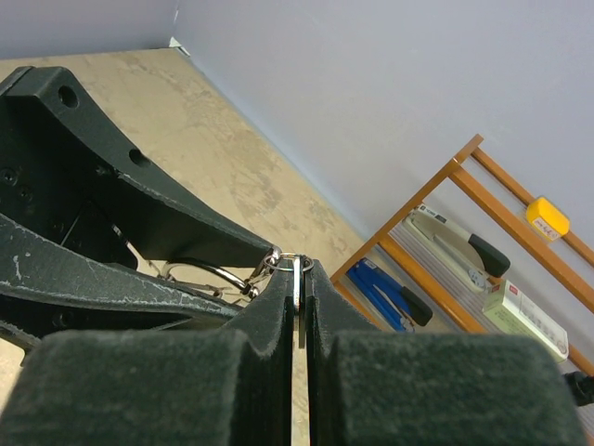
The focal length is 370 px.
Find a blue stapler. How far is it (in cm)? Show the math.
Location: (401, 307)
Edges: (376, 308), (399, 285)
Span in the image = √((399 − 376)² + (308 − 285)²) = 33 px
Real span ≈ 5.5 cm
Depth = focal length × real span ÷ span in the image = 370 × 5.5 ÷ 33 = 61.7 cm
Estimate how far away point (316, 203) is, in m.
0.719
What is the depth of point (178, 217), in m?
0.157
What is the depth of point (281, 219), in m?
0.649
